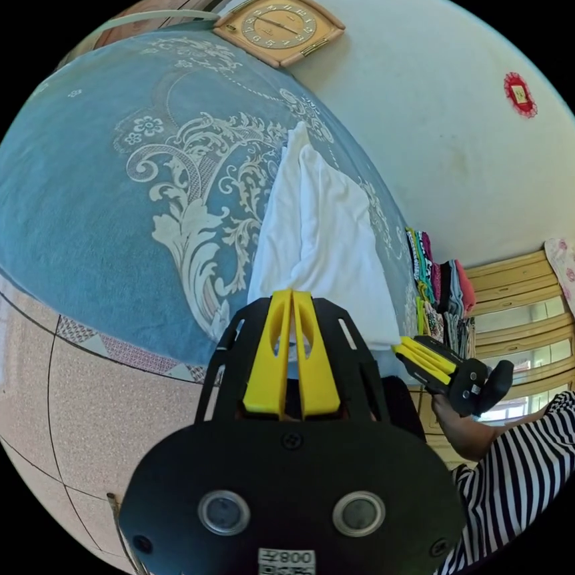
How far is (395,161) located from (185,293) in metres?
1.202

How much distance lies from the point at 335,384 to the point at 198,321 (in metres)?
0.137

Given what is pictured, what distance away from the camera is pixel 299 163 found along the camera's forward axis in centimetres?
30.0

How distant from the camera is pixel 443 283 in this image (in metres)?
1.156

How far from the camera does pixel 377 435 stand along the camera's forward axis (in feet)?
0.140

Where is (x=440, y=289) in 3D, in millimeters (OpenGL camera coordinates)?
(1185, -1, -1162)

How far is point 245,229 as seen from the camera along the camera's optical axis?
21.4 cm

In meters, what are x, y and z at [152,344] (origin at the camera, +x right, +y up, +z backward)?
(-0.126, -0.051, -0.142)

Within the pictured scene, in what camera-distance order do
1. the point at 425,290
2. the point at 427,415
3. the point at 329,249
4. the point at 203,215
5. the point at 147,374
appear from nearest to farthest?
the point at 203,215
the point at 329,249
the point at 147,374
the point at 425,290
the point at 427,415

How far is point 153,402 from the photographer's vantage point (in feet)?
1.611

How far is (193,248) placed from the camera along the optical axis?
0.167 metres

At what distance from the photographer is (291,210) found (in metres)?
0.260

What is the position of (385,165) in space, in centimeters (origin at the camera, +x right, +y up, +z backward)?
(55.3, 70.8, -85.4)

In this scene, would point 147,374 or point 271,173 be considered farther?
point 147,374

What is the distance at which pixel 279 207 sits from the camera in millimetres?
245

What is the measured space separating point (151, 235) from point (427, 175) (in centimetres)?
132.0

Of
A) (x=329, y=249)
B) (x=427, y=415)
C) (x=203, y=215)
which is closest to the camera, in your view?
(x=203, y=215)

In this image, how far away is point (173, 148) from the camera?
6.56 inches

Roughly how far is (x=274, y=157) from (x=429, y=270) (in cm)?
100.4

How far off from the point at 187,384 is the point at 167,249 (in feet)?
2.149

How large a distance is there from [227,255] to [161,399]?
67.1 cm

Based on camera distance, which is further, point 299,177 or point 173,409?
point 173,409

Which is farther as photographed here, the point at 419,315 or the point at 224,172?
the point at 419,315
